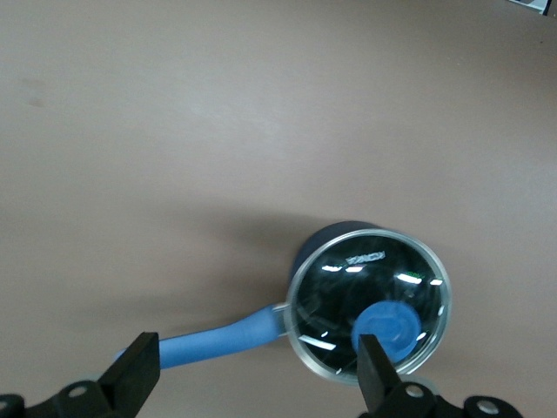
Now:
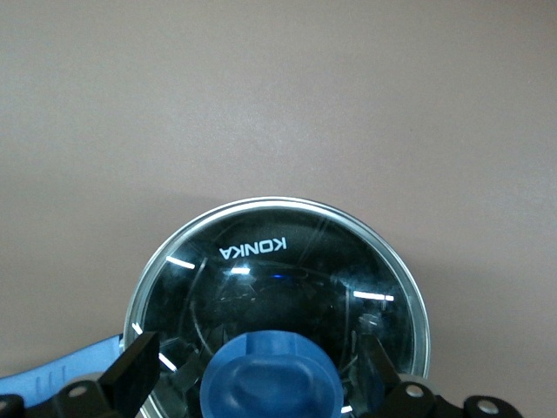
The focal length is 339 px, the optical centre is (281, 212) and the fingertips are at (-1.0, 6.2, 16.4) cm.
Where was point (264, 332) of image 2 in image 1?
[383, 303]
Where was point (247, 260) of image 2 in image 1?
[361, 264]
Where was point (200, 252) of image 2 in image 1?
[332, 257]
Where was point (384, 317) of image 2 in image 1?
[429, 293]
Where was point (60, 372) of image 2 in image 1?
[240, 331]
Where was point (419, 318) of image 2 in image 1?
[445, 295]
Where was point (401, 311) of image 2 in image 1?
[437, 291]
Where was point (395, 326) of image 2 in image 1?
[432, 294]
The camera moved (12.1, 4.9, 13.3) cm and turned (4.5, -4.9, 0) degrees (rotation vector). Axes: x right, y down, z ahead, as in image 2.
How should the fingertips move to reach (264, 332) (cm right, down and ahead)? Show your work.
Same point in image 1: (383, 303)
Lens distortion: small
Corrected for the turn = (383, 303) rotated by (-4.5, 4.9, 0) degrees = (419, 336)
Disparity in x = 419 − 264 = 155 px
Pixels from centre = 419 − 281 = 138 px
Depth = (focal length × move right − pixels from centre × move ahead) ÷ disparity = (339 × 12.1 − 138 × 13.3) ÷ 155 = (4101.9 − 1835.4) ÷ 155 = 2266.5 ÷ 155 = 14.6 cm
Right of the camera = (x − centre x) × depth ÷ focal length = (264 − 281) × 14.6 ÷ 339 = -0.7 cm
Down from the camera = (y − centre y) × depth ÷ focal length = (332 − 212) × 14.6 ÷ 339 = 5.2 cm
Offset = (right, down, depth) − fingertips = (-0.7, 5.2, 14.6) − (-1.0, 6.2, 16.4) = (0.3, -1.0, -1.8) cm
Between the fingers? maybe
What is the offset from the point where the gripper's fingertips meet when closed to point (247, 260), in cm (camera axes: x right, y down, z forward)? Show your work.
Same point in image 1: (361, 264)
Lens distortion: small
Corrected for the turn = (361, 264) rotated by (-4.5, 4.9, 0) degrees = (394, 293)
Disparity in x = 394 − 247 = 147 px
Pixels from centre = 394 − 281 = 113 px
Depth = (focal length × move right − pixels from centre × move ahead) ÷ disparity = (339 × 12.1 − 113 × 13.3) ÷ 147 = (4101.9 − 1502.9) ÷ 147 = 2599 ÷ 147 = 17.7 cm
Right of the camera = (x − centre x) × depth ÷ focal length = (247 − 281) × 17.7 ÷ 339 = -1.8 cm
Down from the camera = (y − centre y) × depth ÷ focal length = (260 − 212) × 17.7 ÷ 339 = 2.5 cm
Offset = (right, down, depth) − fingertips = (-1.8, 2.5, 17.7) − (-1.0, 6.2, 16.4) = (-0.8, -3.7, 1.3) cm
Between the fingers? no
